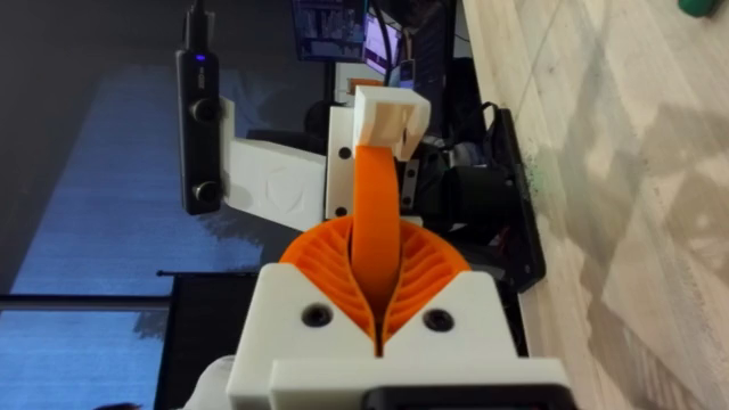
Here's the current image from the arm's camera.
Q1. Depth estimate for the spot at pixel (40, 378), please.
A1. About 218.3 centimetres.

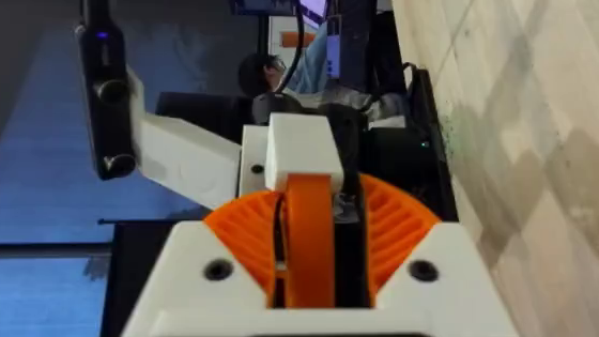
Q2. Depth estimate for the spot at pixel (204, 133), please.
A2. About 28.7 centimetres.

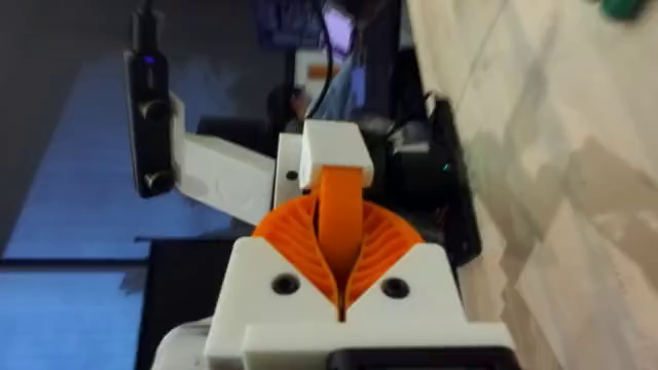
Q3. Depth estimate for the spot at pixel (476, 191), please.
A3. About 39.0 centimetres.

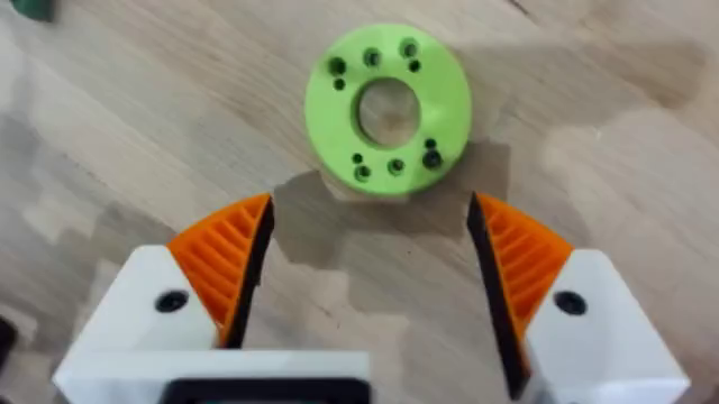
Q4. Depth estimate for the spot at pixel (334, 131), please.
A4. About 22.6 centimetres.

